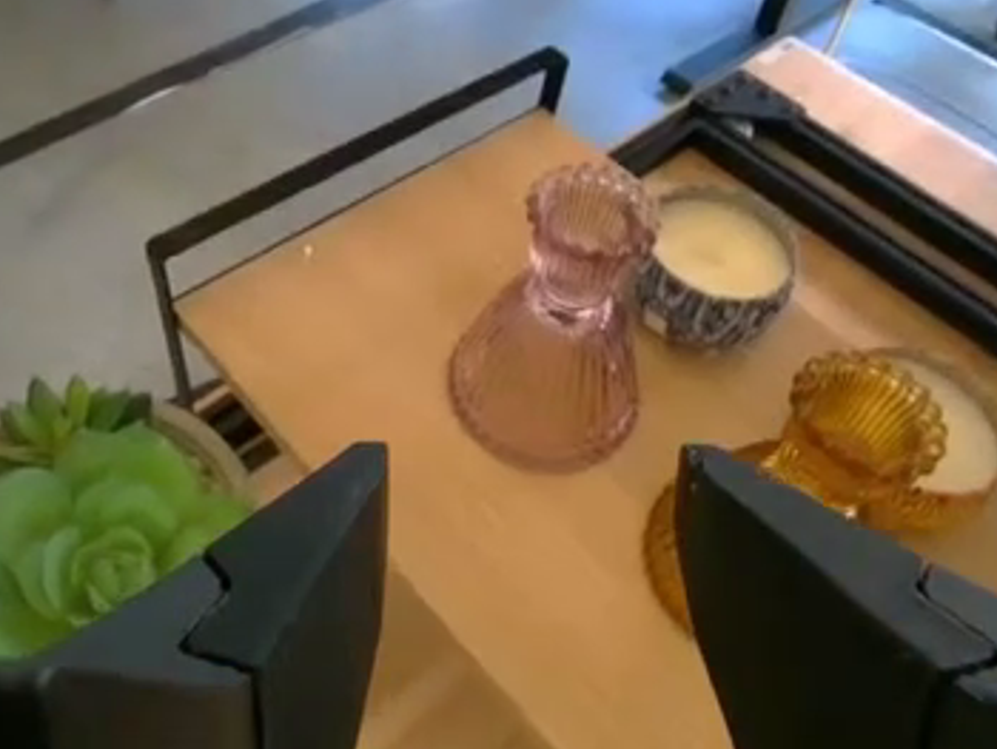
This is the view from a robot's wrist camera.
- Should a rope on the succulent be pulled rightwards to centre it in the frame?
- Yes.
- If you stood beside the camera facing the same way as the lens, which side is the succulent on, left or right?
- Left.
